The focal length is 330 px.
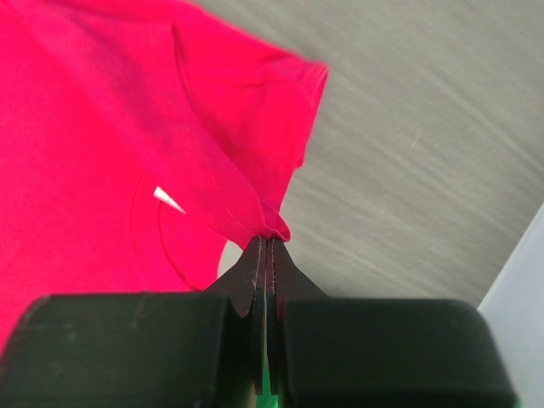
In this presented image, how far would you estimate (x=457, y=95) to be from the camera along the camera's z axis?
1.010ft

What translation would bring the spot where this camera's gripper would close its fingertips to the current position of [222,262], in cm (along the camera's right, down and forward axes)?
(-4.1, 3.2, 13.5)

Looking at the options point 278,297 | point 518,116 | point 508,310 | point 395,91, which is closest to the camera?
point 278,297

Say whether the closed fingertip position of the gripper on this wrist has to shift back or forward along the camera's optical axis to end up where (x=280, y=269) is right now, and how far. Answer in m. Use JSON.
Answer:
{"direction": "back", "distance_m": 0.047}

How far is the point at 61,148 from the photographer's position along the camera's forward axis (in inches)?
9.35

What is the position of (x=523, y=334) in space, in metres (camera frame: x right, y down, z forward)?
(0.273, 0.143, 0.359)

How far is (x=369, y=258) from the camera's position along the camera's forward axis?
319mm

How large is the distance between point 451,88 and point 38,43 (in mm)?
335

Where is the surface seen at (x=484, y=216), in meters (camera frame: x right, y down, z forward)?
(0.219, 0.013, 0.343)

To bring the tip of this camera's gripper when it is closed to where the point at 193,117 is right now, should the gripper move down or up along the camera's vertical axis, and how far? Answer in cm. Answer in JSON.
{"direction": "up", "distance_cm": 8.4}

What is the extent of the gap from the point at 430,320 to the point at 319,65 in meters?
0.265

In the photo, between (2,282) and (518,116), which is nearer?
(2,282)

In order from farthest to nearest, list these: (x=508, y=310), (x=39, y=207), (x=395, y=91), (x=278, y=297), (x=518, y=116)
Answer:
(x=508, y=310), (x=518, y=116), (x=395, y=91), (x=39, y=207), (x=278, y=297)

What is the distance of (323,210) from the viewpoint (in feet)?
0.979

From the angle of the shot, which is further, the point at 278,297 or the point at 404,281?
the point at 404,281

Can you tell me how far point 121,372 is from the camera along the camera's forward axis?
3.0cm

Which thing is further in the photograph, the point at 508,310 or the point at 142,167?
the point at 508,310

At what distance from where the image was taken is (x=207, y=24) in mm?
244

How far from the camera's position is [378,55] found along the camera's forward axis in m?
0.282

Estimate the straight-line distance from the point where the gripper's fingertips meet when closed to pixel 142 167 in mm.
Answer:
144

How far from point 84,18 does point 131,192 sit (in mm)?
124

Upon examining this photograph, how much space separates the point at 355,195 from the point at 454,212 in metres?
0.112

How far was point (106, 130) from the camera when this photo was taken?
0.783 feet

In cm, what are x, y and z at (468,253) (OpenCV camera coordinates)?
(20.6, 5.3, 34.8)

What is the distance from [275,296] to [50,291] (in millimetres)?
249

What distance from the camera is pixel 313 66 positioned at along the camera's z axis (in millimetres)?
266

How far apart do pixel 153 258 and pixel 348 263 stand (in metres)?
0.174
